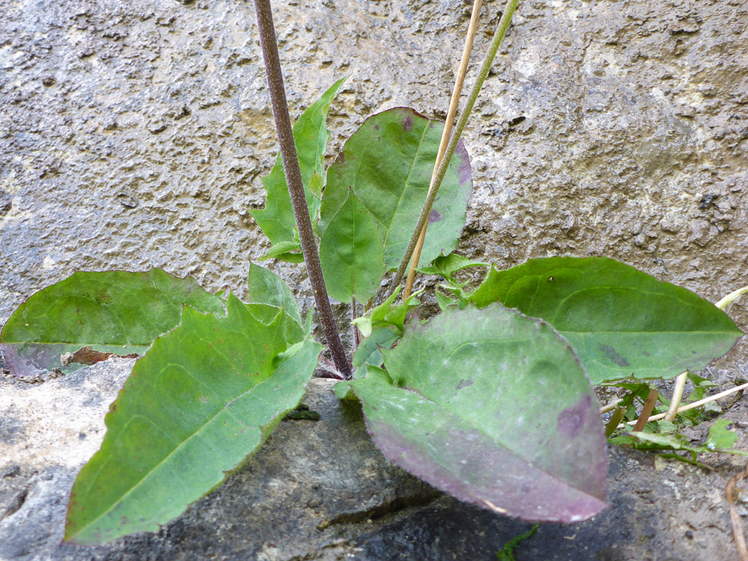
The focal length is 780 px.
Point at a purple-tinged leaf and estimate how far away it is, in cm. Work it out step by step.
Pixel: (492, 415)
Edge pixels: (384, 352), (604, 480)
Size in pixels = √((604 − 384)² + (480 − 352)²) = 255 px
Actual size ≈ 6.3 cm
Distance = focal length × actual size / size in pixels = 780 × 6.3 / 255 = 19.3 cm
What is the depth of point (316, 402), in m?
0.246
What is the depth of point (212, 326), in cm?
21.5
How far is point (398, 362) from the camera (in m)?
0.229
